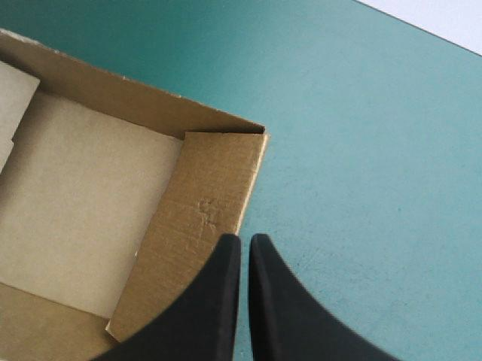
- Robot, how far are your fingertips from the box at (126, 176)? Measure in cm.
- 25.7 cm
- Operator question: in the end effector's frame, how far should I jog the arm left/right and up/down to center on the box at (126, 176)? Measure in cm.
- 11.0 cm left, 6.4 cm down
